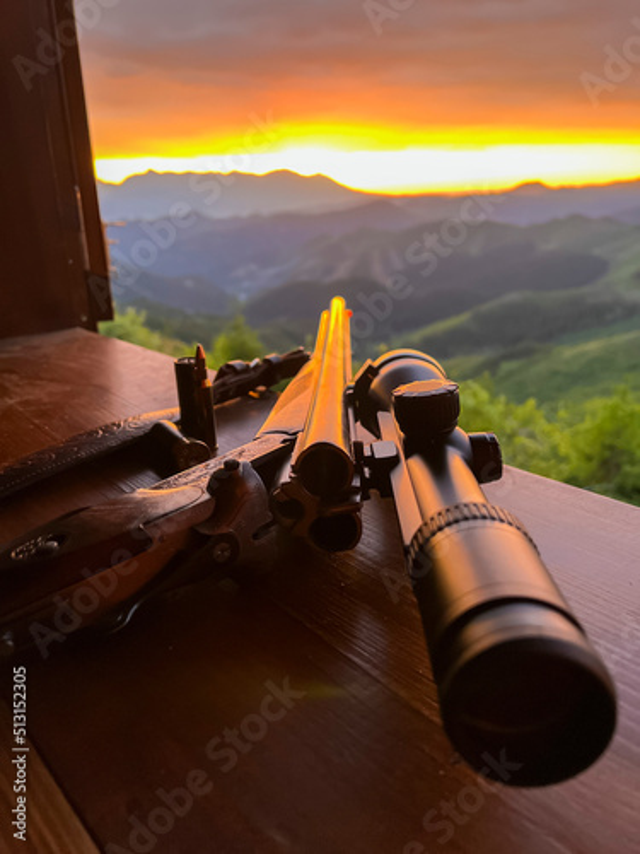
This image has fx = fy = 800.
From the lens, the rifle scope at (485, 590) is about 0.210 m away.
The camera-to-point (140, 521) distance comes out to 0.314 m.
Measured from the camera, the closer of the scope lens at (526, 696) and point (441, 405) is the scope lens at (526, 696).
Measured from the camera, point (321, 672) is 0.316 m away.
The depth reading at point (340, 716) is 0.294 m.
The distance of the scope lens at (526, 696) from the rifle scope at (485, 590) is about 0.032 m.
